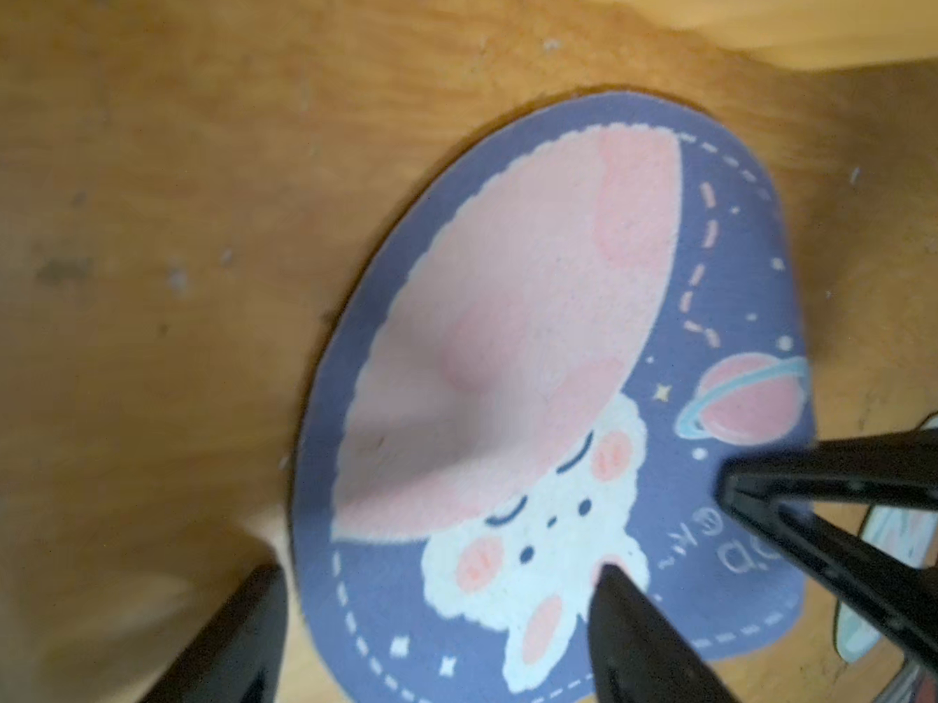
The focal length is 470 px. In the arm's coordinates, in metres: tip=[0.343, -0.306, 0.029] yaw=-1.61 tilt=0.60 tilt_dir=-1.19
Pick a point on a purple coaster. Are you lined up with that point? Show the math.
Purple coaster: at (562, 354)
Going straight down, the gripper lands at: (391, 550)
Error right in the image ≈ 0.046 m
Error up in the image ≈ 0.036 m
Image right, in the arm's axes = (cos(yaw), sin(yaw)) = (cos(-1.61), sin(-1.61)) = (-0.039, -0.999)
Image up, in the arm's axes = (-sin(yaw), cos(yaw)) = (0.999, -0.039)
Move = error right × image right + error up × image up = 0.046 × (-0.039, -0.999) + 0.036 × (0.999, -0.039) = (0.034, -0.047) m
New position = tip + move = (0.343, -0.306) + (0.034, -0.047) = (0.377, -0.353) m
Distance to move = √(0.034² + (-0.047)²) = 0.058 m
Lined up (within 0.02 m)? 0.058 ≥ 0.02, so no
